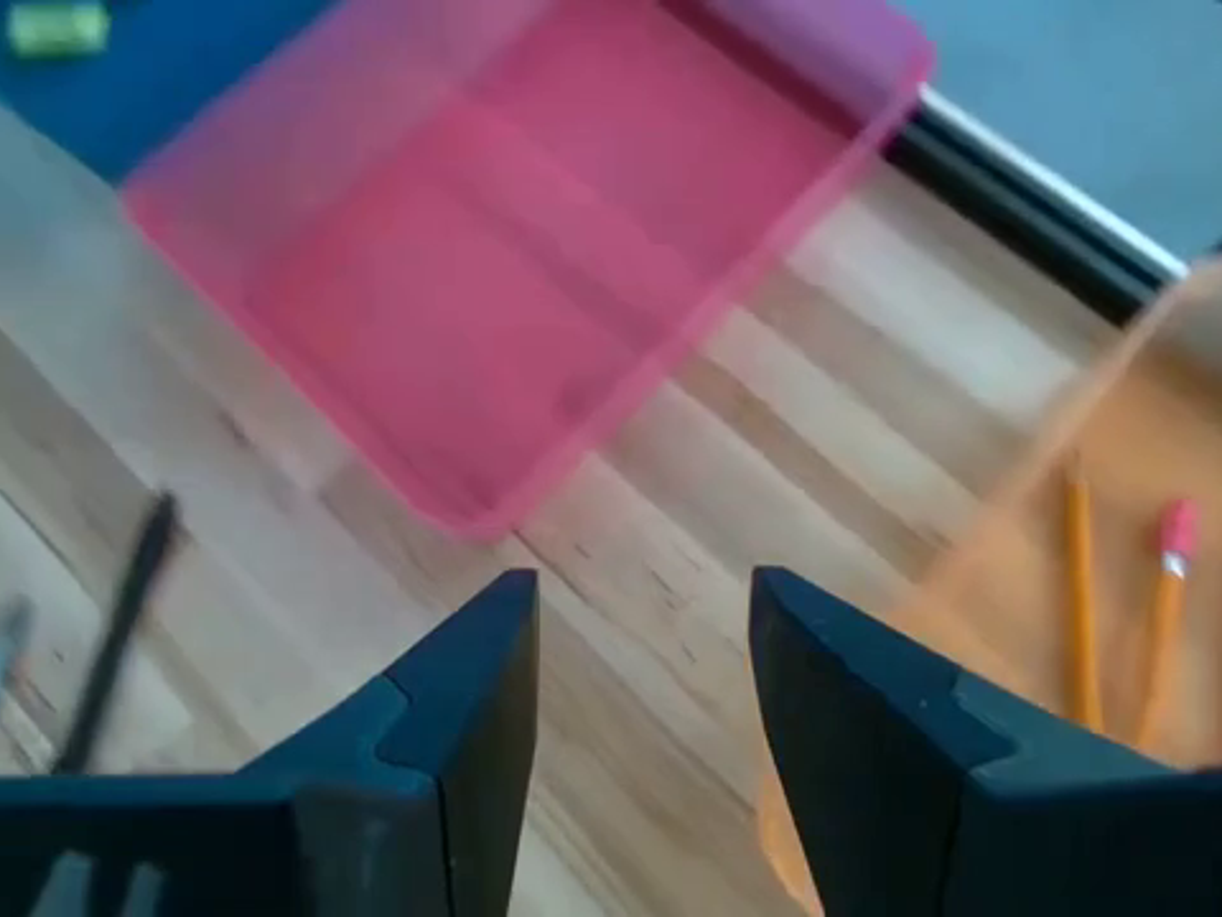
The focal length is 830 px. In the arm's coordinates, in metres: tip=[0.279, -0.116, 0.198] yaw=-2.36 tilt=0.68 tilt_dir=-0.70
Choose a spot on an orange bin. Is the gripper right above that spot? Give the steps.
Orange bin: at (1095, 666)
Where the gripper would land: (646, 684)
Offset right in the image: about 0.165 m
Offset up in the image: about 0.006 m
Image right, in the arm's axes = (cos(yaw), sin(yaw)) = (cos(-2.36), sin(-2.36)) = (-0.710, -0.704)
Image up, in the arm's axes = (-sin(yaw), cos(yaw)) = (0.704, -0.710)
Move = offset right * image right + offset up * image up = 0.165 * (-0.710, -0.704) + 0.006 * (0.704, -0.710) = (-0.113, -0.120) m
New position = tip + move = (0.279, -0.116) + (-0.113, -0.120) = (0.166, -0.236) m
Distance to move = sqrt((-0.113)^2 + (-0.120)^2) = 0.165 m
Lined up (within 0.02 m)? 0.165 >= 0.02, so no
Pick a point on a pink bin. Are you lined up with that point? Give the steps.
Pink bin: at (512, 284)
Where the gripper would land: (646, 684)
Offset right in the image: about -0.053 m
Offset up in the image: about 0.165 m
Image right, in the arm's axes = (cos(yaw), sin(yaw)) = (cos(-2.36), sin(-2.36)) = (-0.710, -0.704)
Image up, in the arm's axes = (-sin(yaw), cos(yaw)) = (0.704, -0.710)
Move = offset right * image right + offset up * image up = -0.053 * (-0.710, -0.704) + 0.165 * (0.704, -0.710) = (0.154, -0.080) m
New position = tip + move = (0.279, -0.116) + (0.154, -0.080) = (0.433, -0.196) m
Distance to move = sqrt(0.154^2 + (-0.080)^2) = 0.174 m
Lined up (within 0.02 m)? 0.174 >= 0.02, so no
